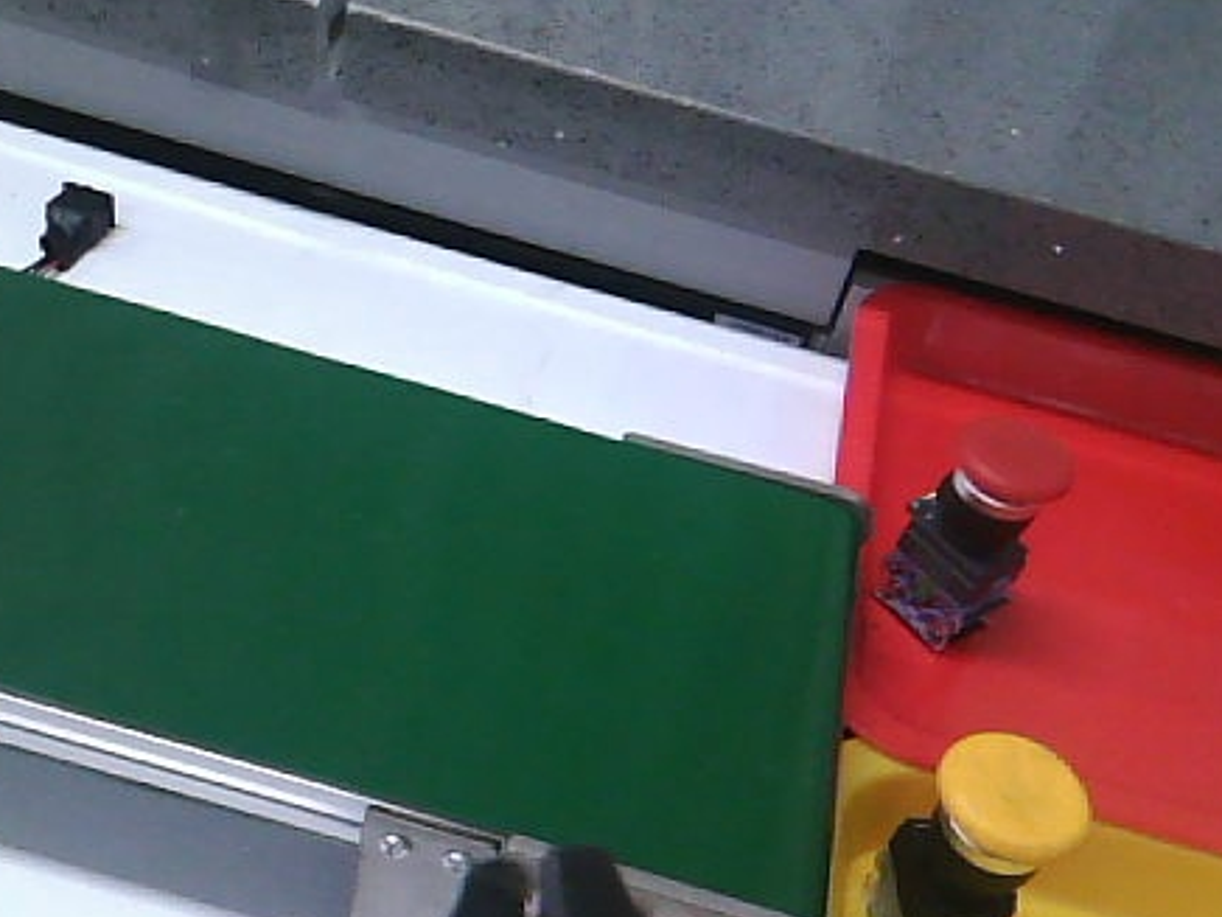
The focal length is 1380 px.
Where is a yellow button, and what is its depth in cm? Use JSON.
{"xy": [1010, 795], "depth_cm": 34.3}
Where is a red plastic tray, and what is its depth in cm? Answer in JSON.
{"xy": [1217, 635], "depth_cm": 50.3}
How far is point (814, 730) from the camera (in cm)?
35.9
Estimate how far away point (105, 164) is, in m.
0.602
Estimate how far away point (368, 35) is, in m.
0.534
